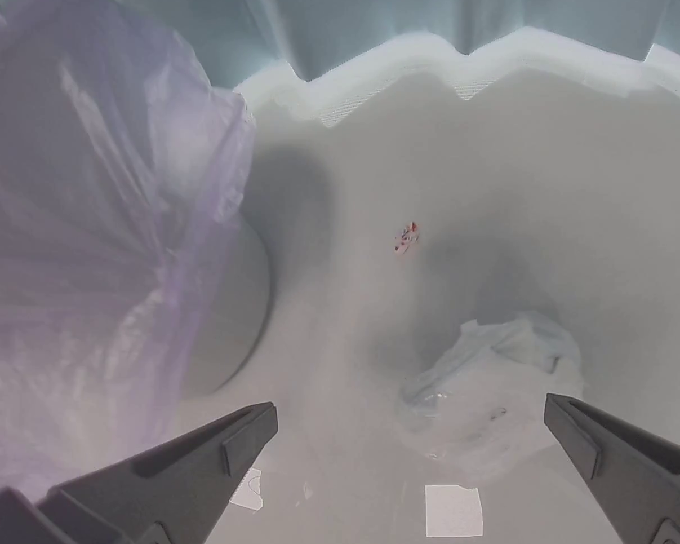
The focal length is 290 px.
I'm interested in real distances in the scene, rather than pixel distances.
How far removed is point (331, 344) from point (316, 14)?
0.355m

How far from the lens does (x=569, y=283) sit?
162 mm

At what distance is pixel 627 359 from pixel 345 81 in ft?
1.450

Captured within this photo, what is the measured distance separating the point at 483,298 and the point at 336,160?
206mm

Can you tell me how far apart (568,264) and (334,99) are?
13.32 inches

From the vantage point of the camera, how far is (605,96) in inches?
8.16

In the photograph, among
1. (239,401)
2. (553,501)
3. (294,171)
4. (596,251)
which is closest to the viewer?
(553,501)

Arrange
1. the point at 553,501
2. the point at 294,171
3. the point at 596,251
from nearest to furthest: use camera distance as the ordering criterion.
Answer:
the point at 553,501 < the point at 596,251 < the point at 294,171

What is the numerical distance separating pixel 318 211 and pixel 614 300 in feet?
0.848

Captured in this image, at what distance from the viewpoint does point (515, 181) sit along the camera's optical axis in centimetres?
20.9

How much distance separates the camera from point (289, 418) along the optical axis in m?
0.208

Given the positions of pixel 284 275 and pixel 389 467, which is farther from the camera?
pixel 284 275

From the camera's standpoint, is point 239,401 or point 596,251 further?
point 239,401

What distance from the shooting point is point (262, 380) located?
0.230 meters

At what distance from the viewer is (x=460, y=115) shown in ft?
0.871

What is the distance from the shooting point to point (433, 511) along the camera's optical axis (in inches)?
5.41

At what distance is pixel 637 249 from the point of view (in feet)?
0.487

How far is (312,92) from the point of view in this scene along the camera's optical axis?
14.90 inches

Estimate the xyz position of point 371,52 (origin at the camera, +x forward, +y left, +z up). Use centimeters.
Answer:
(34.2, -2.9, 30.0)

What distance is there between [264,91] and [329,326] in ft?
1.296

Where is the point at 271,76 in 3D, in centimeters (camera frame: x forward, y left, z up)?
(41.9, 12.2, 30.5)

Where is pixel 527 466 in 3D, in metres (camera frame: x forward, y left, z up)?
(0.128, -0.102, -0.117)

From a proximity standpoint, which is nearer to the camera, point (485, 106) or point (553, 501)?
point (553, 501)
